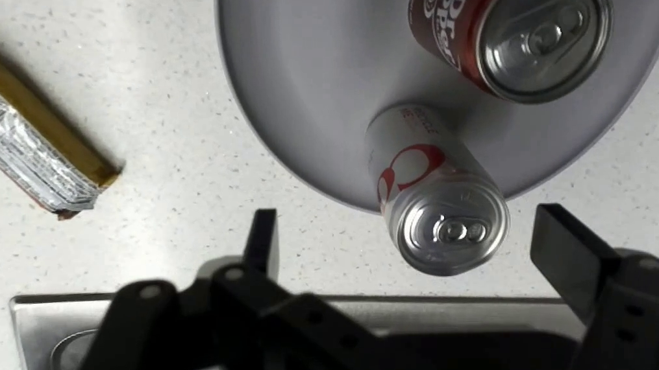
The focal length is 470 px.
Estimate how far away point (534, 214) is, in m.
0.354
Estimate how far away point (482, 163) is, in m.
0.323
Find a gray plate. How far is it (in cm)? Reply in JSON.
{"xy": [299, 61], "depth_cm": 28.6}
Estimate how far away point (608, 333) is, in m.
0.082
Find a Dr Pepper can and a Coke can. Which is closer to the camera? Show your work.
Dr Pepper can: pixel (510, 30), depth ≈ 18.2 cm
Coke can: pixel (438, 193), depth ≈ 21.5 cm
Comparison: 18.2 < 21.5
Answer: Dr Pepper can
